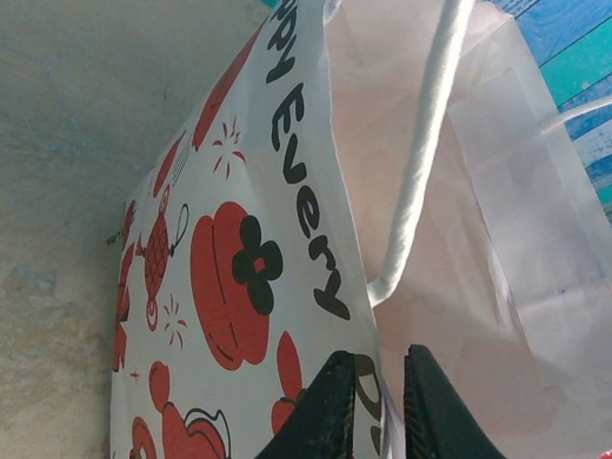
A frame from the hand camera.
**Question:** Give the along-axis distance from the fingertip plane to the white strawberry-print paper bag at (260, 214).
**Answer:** 0.049 metres along the approach axis.

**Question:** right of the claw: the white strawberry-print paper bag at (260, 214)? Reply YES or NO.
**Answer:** NO

